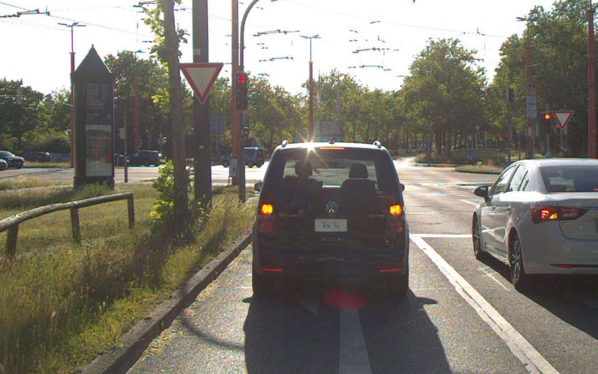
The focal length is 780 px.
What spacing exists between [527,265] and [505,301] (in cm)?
76

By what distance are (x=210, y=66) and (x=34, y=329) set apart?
29.4 ft

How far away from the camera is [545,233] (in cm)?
821

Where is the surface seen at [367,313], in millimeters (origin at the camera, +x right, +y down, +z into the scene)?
(676, 1184, 7663)

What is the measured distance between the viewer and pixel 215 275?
373 inches

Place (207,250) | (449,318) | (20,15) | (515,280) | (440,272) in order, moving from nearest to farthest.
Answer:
(449,318) < (515,280) < (440,272) < (207,250) < (20,15)

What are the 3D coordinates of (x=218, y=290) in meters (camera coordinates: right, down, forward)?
(-0.90, 1.11, 8.84)

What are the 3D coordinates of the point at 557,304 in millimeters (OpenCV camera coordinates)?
(2677, 1160, 7988)

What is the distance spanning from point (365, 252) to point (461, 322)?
4.17 ft

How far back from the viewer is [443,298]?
8333 mm

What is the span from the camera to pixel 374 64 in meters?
36.1

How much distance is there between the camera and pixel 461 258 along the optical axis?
11.5 meters

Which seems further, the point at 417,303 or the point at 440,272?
the point at 440,272

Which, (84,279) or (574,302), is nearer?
(84,279)

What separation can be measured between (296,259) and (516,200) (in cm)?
295

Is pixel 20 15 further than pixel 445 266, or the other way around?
pixel 20 15

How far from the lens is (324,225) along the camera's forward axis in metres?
8.07

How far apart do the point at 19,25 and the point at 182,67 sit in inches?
491

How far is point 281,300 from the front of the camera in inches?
323

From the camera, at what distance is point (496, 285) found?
9093 mm

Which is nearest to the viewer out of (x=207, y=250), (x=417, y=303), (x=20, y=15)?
(x=417, y=303)

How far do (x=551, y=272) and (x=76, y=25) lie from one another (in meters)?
69.4

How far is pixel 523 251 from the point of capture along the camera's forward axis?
29.4 ft
